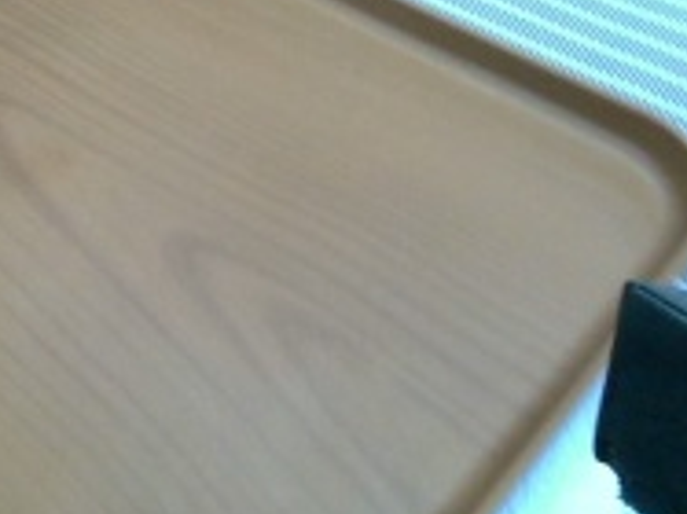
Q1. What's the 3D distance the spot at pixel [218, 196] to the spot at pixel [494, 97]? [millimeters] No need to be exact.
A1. about 97 millimeters

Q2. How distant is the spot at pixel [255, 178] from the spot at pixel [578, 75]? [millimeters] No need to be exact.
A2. about 107 millimeters

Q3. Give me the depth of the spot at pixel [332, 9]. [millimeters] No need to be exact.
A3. about 299 millimeters

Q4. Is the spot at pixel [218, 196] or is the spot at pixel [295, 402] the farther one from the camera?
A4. the spot at pixel [218, 196]

